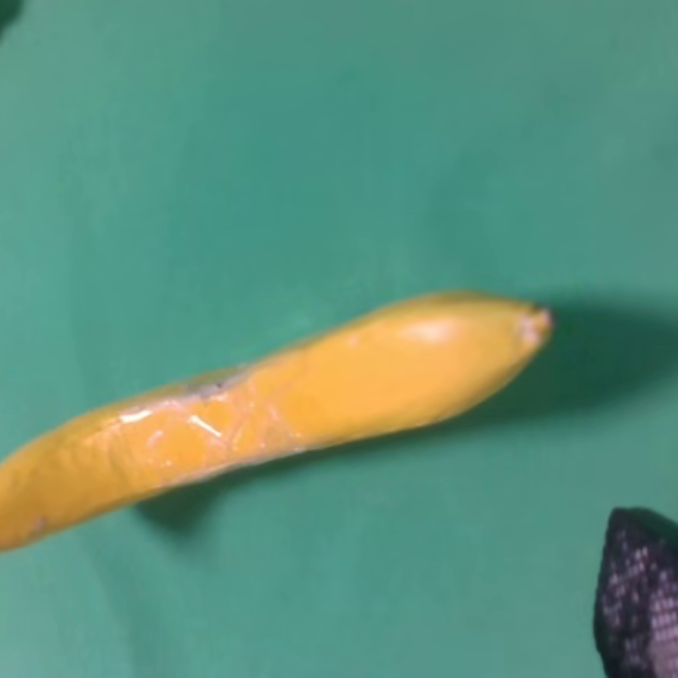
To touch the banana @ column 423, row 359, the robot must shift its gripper 39 millimeters right, 0 millimeters up and 66 millimeters forward.
